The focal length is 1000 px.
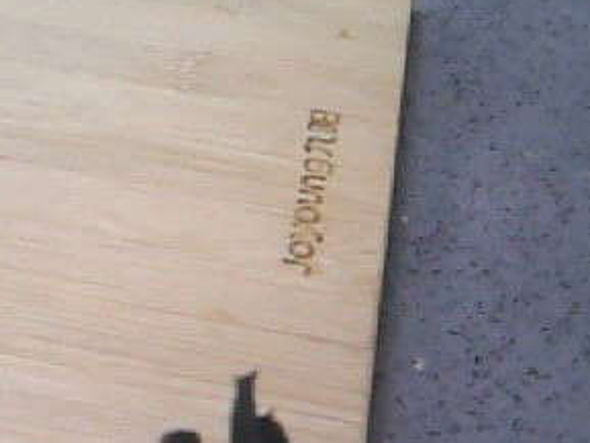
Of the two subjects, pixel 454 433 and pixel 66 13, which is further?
pixel 66 13

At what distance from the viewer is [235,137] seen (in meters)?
0.319

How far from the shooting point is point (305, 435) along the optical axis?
0.819 feet

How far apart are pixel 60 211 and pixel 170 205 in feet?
0.106

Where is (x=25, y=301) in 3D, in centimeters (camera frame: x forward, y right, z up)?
(26.6, -7.3, -2.1)

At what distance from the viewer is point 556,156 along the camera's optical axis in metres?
0.357

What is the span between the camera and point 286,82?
1.117 feet

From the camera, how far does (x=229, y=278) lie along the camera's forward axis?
27.9 cm

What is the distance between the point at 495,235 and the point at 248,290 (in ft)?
0.303

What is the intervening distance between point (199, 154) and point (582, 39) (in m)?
0.177

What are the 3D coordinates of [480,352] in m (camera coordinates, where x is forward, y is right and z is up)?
(0.295, 0.053, -0.038)

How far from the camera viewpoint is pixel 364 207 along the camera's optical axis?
12.01 inches

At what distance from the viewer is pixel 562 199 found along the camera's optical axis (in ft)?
1.125

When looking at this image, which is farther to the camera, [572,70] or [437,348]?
[572,70]

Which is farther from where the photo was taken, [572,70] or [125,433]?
[572,70]

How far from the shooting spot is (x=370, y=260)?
29.1 cm

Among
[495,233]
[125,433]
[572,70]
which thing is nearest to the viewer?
[125,433]

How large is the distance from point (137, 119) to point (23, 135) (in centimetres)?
3.7

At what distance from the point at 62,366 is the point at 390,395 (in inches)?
3.57

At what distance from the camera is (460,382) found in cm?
28.7

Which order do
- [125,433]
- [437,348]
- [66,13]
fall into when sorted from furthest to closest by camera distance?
1. [66,13]
2. [437,348]
3. [125,433]

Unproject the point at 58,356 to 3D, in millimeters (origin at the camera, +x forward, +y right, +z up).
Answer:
(255, -61, -35)
